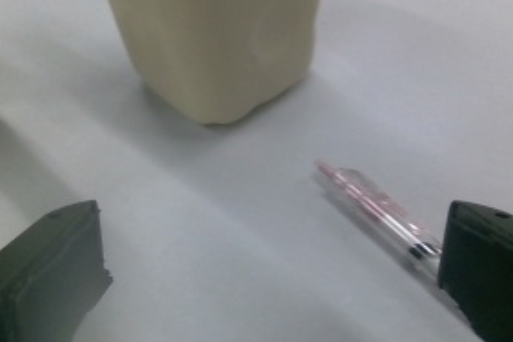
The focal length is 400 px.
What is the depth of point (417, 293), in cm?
14.2
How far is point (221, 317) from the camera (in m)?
0.143
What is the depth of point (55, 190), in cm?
18.6
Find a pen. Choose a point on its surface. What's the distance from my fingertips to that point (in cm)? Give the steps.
Where the fingertips would meet: at (267, 215), depth ≈ 11.2 cm
Pen: at (377, 210), depth ≈ 15.5 cm
Forward = object depth - fingertip depth = 15.5 - 11.2 = 4.3 cm
Right of the fingertips ≈ 4.7 cm
Down from the fingertips ≈ 0.0 cm
Straight-line distance = sqrt(forward^2 + right^2 + down^2) = sqrt(4.3^2 + 4.7^2 + 0.0^2) = 6.4 cm
